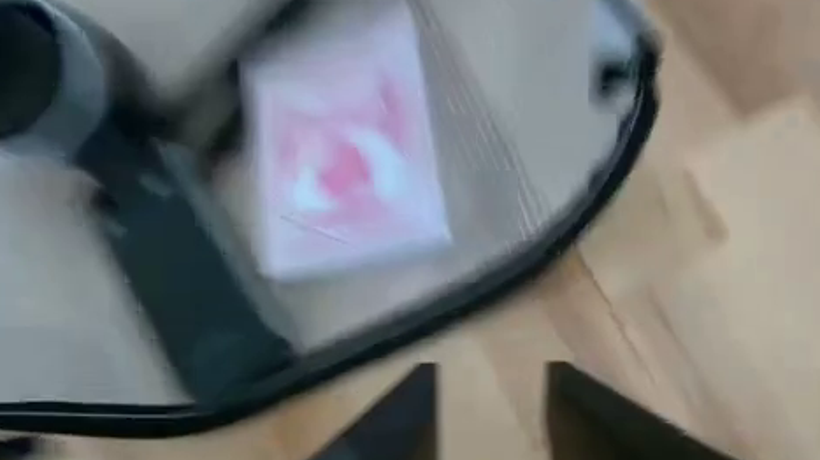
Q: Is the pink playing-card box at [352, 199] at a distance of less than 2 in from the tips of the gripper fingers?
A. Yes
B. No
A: B.
